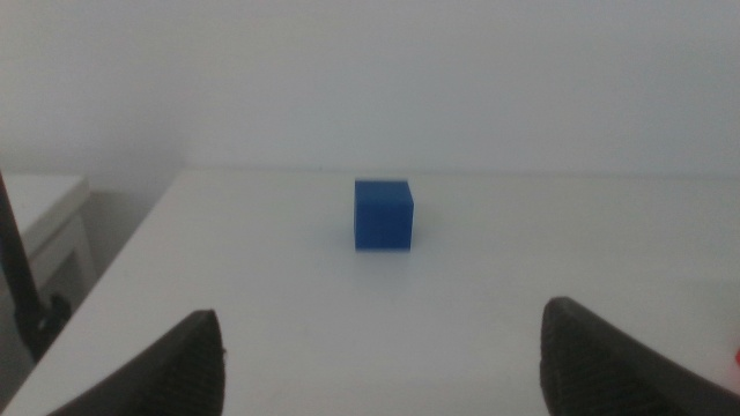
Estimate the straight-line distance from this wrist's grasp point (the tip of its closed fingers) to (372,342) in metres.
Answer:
0.269

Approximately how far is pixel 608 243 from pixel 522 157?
17.0 cm

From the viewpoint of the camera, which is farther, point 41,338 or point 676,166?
point 676,166

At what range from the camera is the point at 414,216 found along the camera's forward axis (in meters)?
0.557

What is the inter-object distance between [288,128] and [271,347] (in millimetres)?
318

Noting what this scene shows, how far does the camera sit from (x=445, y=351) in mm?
373

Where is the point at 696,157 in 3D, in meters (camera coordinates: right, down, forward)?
(0.403, -0.062, 0.648)

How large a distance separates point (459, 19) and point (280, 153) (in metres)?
0.258

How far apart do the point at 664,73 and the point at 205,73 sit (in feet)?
1.712

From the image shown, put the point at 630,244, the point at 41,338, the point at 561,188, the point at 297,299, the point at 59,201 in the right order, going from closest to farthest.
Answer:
1. the point at 297,299
2. the point at 41,338
3. the point at 630,244
4. the point at 59,201
5. the point at 561,188

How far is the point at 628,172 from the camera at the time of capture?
0.657 metres

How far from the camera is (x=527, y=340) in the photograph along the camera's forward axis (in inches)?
15.18

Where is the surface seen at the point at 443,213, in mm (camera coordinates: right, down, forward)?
(80, 6, 565)

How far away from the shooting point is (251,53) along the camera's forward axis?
0.585 metres

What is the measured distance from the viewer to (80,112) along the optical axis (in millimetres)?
614

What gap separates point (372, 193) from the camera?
0.489 metres

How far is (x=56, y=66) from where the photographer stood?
1.935ft

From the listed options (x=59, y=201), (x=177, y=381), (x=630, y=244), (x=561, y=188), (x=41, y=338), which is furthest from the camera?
(x=561, y=188)

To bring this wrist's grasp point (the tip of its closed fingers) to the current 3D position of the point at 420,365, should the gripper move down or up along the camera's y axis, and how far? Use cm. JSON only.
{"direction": "down", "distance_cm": 7.7}

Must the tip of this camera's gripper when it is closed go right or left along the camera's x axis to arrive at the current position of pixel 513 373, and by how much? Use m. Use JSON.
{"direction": "right", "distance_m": 0.094}

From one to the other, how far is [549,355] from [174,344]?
3.04 inches

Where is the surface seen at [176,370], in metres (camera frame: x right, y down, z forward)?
(-0.034, 0.029, 0.093)

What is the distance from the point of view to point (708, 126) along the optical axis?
630mm

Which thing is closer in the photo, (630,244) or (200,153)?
(630,244)

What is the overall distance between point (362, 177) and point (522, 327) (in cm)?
30.7

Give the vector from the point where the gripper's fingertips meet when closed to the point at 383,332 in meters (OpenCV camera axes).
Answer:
(0.006, 0.062, 0.272)

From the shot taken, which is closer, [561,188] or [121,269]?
[121,269]
